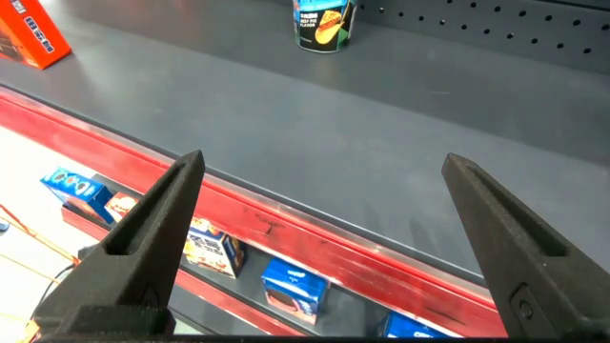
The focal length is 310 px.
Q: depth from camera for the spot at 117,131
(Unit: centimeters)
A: 27.7 centimeters.
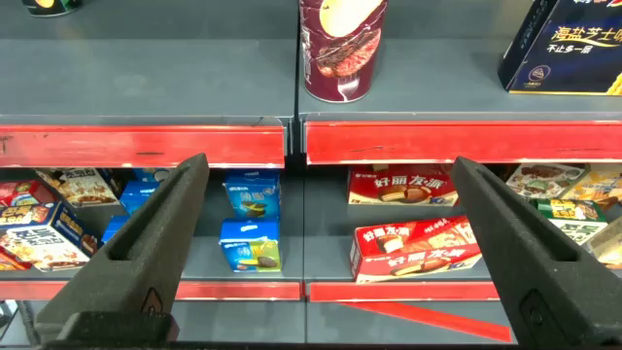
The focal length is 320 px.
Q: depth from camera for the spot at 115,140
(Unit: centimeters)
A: 27.0 centimeters.
